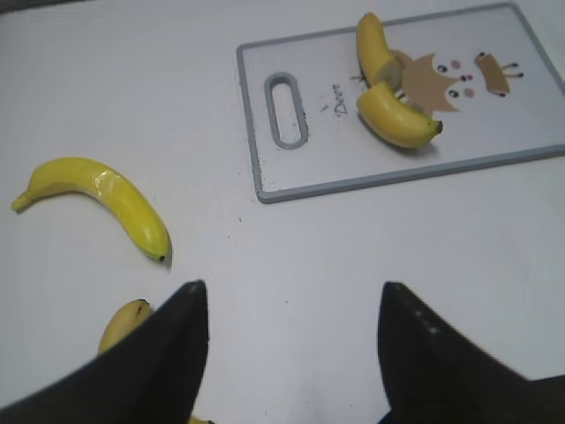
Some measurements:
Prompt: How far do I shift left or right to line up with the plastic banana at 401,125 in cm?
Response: 11.2 centimeters right

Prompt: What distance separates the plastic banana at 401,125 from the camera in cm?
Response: 43.3 centimeters

